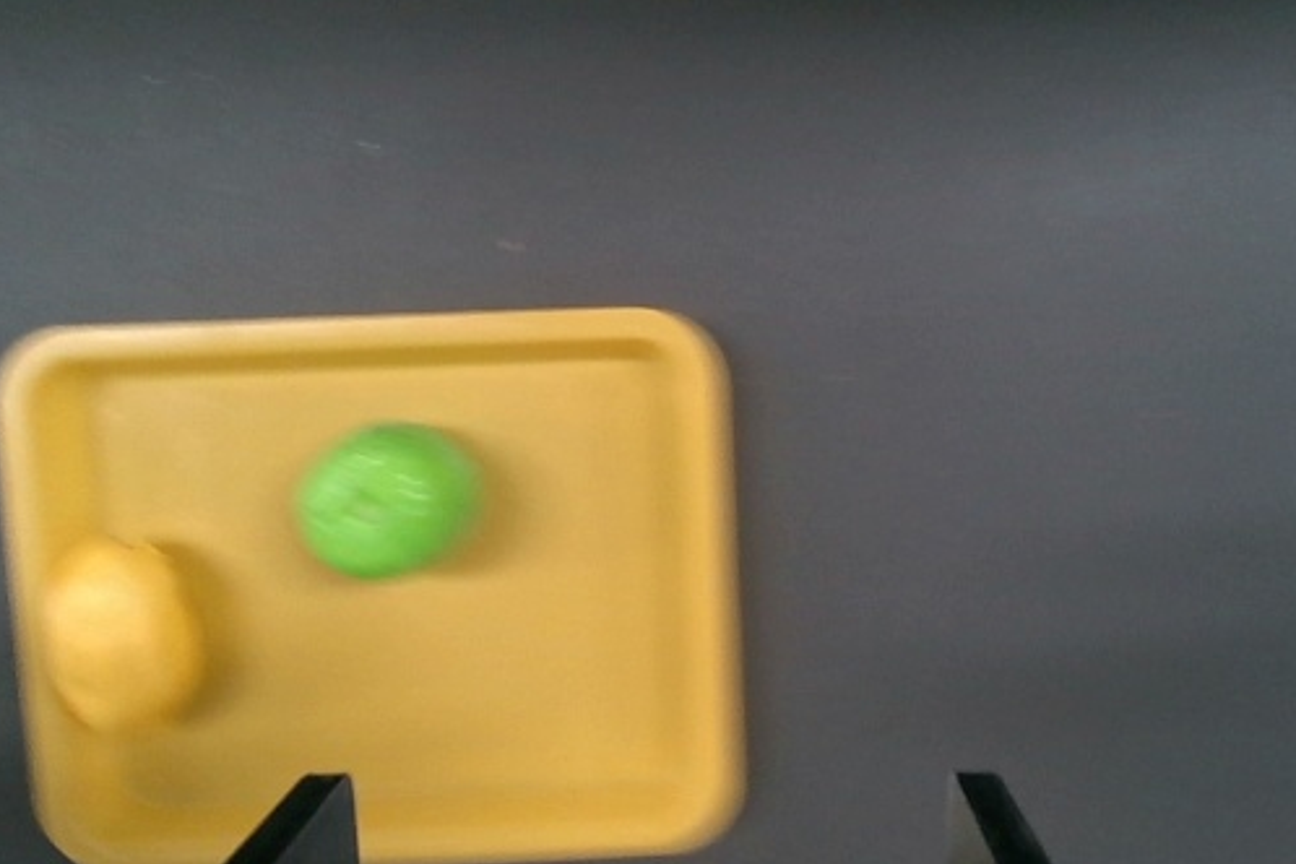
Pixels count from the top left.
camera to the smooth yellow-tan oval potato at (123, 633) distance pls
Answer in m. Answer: 0.455 m
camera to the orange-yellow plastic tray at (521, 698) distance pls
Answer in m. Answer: 0.512 m
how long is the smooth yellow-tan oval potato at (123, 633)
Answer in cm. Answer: 8.8 cm
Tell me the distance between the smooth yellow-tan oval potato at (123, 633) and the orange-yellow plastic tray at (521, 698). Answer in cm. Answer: 18.6 cm
